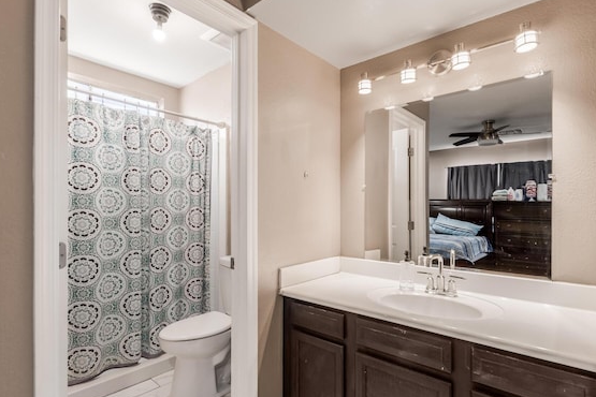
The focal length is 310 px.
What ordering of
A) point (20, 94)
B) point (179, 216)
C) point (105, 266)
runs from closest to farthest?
1. point (20, 94)
2. point (105, 266)
3. point (179, 216)

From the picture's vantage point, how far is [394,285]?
1775 mm

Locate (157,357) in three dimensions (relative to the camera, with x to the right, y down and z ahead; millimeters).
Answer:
(-1111, 1265, 2470)

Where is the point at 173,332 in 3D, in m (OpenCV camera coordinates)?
(-0.82, 0.89, 2.07)

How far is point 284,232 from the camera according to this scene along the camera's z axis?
5.95 ft

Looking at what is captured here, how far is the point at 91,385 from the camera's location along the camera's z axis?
81.6 inches

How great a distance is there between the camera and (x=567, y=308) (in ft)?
4.34

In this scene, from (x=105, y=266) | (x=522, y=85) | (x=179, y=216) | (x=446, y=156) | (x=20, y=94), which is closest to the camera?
(x=20, y=94)

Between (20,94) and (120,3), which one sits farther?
(120,3)

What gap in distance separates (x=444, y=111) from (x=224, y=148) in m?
1.80

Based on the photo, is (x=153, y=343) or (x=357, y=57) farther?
(x=153, y=343)

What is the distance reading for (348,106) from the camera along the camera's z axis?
2.19m

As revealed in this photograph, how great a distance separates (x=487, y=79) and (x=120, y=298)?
2.73 meters

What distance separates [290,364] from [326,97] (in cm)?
167

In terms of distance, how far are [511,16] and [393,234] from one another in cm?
128

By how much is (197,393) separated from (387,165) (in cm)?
192

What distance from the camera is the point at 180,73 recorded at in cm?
299

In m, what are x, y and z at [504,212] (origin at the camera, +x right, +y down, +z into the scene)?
(1.06, 0.08, 1.58)

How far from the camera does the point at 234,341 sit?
1.61 meters

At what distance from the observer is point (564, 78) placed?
140 cm

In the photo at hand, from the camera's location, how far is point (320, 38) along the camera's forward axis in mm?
1850

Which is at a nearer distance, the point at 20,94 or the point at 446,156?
the point at 20,94

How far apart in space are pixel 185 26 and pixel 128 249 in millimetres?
1644
